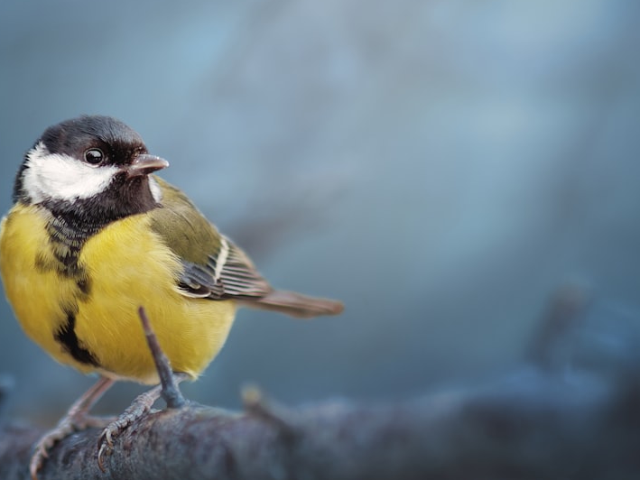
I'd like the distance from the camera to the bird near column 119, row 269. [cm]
27.3
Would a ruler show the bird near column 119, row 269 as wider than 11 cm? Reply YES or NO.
NO
